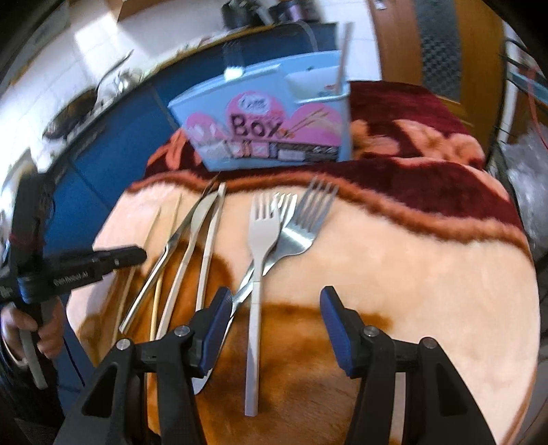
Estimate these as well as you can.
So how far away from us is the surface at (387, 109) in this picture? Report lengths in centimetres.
Roughly 23.6 centimetres from the viewpoint.
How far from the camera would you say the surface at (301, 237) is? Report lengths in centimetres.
The surface at (301, 237) sits about 15.4 centimetres away.
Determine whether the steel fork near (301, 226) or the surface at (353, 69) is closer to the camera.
It looks like the steel fork near (301, 226) is nearer.
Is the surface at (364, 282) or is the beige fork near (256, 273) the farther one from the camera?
Probably the beige fork near (256, 273).
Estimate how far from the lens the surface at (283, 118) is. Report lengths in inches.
Close to 6.7 inches.
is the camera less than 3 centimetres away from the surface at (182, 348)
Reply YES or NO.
NO
